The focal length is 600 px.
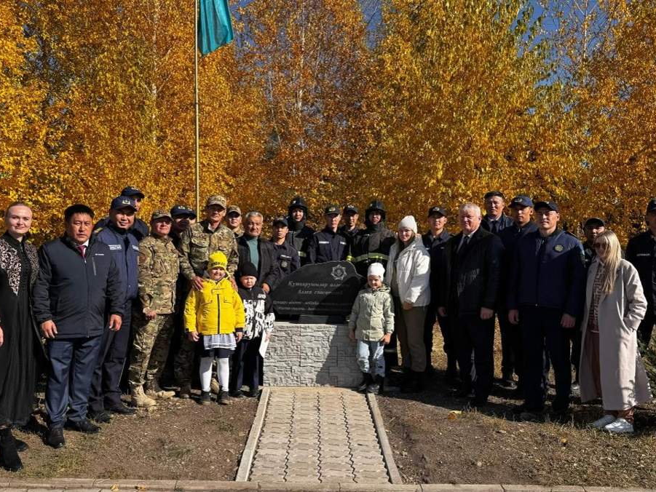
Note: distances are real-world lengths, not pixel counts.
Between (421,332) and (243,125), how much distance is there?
14018 millimetres

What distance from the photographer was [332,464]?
4693 mm

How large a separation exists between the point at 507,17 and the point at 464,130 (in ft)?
9.17

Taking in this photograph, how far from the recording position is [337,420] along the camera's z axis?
19.2 feet

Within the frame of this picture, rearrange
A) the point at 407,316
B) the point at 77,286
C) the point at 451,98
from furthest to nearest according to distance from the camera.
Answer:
the point at 451,98 → the point at 407,316 → the point at 77,286

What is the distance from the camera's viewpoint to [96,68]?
54.3ft

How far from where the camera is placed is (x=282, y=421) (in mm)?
5767

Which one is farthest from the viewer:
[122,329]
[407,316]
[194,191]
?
[194,191]

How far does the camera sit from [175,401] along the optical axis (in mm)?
6496

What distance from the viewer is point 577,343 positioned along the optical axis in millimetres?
7037

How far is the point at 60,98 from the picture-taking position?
17.5m

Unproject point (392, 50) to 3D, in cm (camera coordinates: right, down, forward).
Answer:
(206, -626, 1940)

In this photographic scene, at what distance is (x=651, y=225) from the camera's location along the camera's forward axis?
665 centimetres

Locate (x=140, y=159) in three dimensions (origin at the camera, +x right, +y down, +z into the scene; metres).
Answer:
(-4.67, -2.16, 14.78)

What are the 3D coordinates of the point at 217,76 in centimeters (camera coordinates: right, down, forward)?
(-324, -496, 1745)

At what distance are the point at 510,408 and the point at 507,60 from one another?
26.7 ft

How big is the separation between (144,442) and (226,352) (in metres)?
1.40

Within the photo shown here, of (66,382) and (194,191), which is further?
(194,191)

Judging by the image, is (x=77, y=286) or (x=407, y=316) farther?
(x=407, y=316)

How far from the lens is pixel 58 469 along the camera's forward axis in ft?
14.8

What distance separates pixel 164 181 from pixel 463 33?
27.0ft

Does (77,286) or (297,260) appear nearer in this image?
(77,286)

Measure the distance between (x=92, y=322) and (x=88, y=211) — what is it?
0.95 meters
